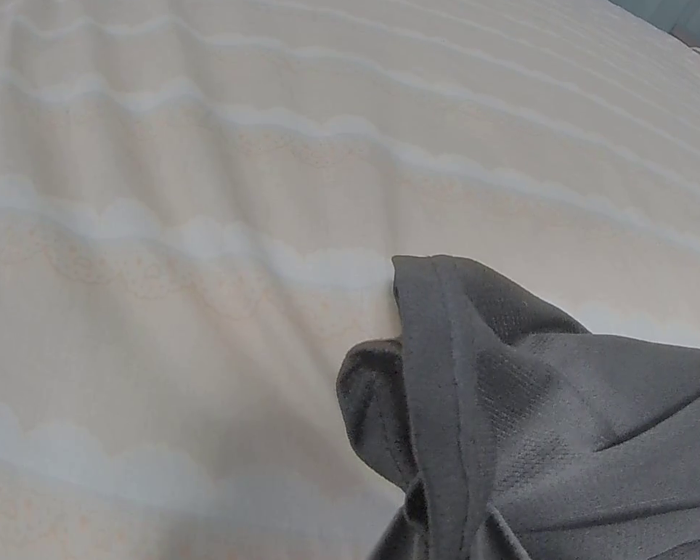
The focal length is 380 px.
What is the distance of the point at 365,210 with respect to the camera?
146mm

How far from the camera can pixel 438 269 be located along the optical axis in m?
0.123

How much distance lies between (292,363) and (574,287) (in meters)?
0.117

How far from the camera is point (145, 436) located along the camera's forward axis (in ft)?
0.306

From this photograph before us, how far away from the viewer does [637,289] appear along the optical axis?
146 millimetres

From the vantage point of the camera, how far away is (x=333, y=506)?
0.282 feet

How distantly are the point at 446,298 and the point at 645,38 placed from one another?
3.162 ft

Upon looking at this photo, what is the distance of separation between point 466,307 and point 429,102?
0.458 ft

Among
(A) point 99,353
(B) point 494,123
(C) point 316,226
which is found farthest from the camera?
(B) point 494,123

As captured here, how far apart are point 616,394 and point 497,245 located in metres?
0.078

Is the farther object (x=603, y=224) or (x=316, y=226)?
(x=603, y=224)

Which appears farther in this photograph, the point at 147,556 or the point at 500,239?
the point at 500,239

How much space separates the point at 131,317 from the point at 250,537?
7.2cm

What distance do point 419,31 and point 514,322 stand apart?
254 mm

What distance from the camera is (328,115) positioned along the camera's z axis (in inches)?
7.00

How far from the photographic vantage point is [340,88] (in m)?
0.194

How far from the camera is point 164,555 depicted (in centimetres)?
7.6

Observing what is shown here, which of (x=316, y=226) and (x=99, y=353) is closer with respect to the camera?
(x=99, y=353)

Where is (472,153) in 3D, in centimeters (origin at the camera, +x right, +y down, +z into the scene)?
(5.9, -6.5, 18.0)

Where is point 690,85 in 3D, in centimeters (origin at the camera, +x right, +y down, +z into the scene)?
(58.8, -38.0, 46.3)

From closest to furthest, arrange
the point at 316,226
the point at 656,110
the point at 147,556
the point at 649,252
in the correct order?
the point at 147,556
the point at 316,226
the point at 649,252
the point at 656,110

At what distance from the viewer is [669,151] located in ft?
0.818

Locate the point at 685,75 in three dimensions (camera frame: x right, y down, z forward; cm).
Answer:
(62.0, -42.7, 49.8)
